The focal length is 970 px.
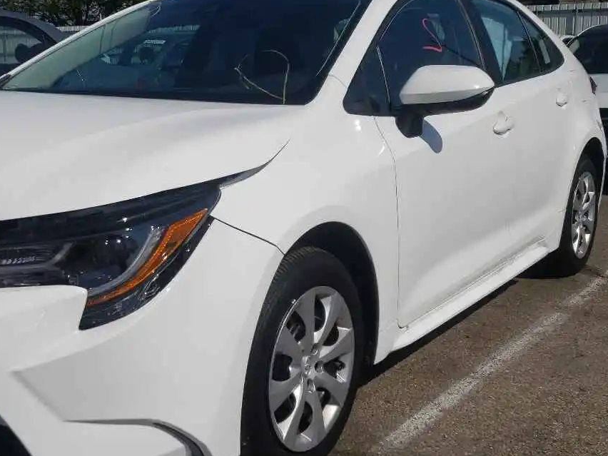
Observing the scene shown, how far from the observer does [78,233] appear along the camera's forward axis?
2427 millimetres

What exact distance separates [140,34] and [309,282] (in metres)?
1.66

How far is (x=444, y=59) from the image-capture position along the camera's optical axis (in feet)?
13.9

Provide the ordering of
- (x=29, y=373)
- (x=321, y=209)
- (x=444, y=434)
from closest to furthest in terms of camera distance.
(x=29, y=373) → (x=321, y=209) → (x=444, y=434)

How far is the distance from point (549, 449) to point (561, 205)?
2.04 m

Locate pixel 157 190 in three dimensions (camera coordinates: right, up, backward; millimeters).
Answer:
(-389, 100, -2545)

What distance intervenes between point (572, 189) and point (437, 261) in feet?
6.09

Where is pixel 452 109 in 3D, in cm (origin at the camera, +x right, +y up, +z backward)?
(58, 47, -389)

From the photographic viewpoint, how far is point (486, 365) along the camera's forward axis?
439cm

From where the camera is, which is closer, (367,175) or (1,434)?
(1,434)

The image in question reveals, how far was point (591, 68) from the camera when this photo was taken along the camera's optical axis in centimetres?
994

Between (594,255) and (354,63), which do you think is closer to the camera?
(354,63)

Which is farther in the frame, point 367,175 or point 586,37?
point 586,37

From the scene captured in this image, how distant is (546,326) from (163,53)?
7.82 ft

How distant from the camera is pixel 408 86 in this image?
3495mm

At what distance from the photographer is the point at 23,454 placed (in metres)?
2.43

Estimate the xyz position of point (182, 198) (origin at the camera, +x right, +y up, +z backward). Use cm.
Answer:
(-33, 8, -259)

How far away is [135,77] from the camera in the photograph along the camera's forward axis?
3790 millimetres

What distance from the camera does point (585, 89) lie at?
18.7 feet

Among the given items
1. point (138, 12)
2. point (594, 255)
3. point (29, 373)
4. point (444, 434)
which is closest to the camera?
point (29, 373)

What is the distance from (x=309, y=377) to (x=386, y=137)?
939 mm

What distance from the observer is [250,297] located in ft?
8.83

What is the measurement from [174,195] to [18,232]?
43 centimetres
